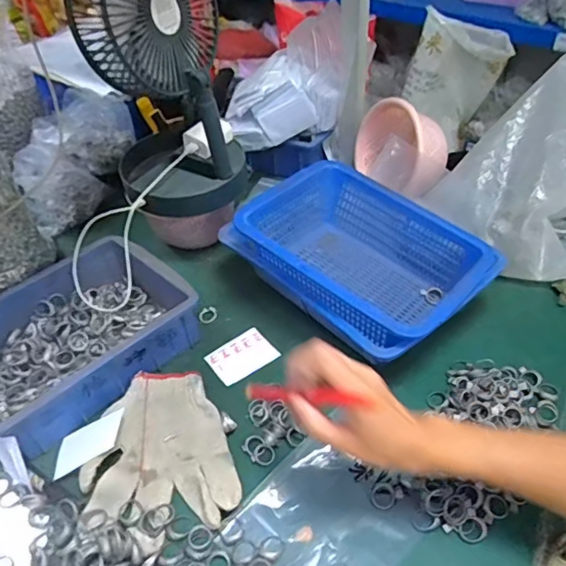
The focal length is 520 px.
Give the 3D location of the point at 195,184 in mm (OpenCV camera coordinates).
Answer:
(-109, -124, 698)

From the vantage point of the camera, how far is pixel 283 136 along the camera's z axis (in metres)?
0.837

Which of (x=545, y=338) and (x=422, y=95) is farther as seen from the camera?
(x=422, y=95)

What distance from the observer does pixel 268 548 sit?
0.447 meters

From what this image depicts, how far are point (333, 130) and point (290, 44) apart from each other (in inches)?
5.49

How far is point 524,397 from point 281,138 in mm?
530

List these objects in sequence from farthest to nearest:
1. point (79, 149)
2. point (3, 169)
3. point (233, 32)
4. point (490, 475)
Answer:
point (233, 32)
point (79, 149)
point (3, 169)
point (490, 475)

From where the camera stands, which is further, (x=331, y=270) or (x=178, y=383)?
(x=331, y=270)

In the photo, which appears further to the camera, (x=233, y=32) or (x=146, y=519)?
(x=233, y=32)

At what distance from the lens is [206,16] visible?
0.646 m

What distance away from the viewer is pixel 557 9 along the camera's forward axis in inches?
84.06

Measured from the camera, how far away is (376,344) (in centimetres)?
52.4

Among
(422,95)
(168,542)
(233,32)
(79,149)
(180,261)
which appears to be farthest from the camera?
(233,32)

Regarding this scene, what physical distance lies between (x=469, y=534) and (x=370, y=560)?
9.4 centimetres

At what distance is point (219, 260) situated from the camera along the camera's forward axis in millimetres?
751

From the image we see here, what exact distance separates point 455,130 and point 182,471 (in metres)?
2.108

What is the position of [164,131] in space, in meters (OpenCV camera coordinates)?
(-0.166, -0.213, 0.788)

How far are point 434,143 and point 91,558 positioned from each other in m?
0.656

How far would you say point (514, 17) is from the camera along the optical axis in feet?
7.614

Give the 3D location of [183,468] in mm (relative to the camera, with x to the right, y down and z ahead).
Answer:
(-99, 186, 516)

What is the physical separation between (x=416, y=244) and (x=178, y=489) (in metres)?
0.407

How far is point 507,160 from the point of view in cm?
69.7

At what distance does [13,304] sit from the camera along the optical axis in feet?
2.096
